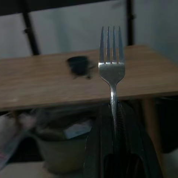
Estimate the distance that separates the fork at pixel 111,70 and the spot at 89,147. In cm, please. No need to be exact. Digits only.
7
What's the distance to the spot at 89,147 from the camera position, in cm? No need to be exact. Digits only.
7
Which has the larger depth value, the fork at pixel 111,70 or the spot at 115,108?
fork at pixel 111,70
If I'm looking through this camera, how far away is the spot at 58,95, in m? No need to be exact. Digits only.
0.46
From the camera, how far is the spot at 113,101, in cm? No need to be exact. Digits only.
10
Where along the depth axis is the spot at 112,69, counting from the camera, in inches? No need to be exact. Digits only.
5
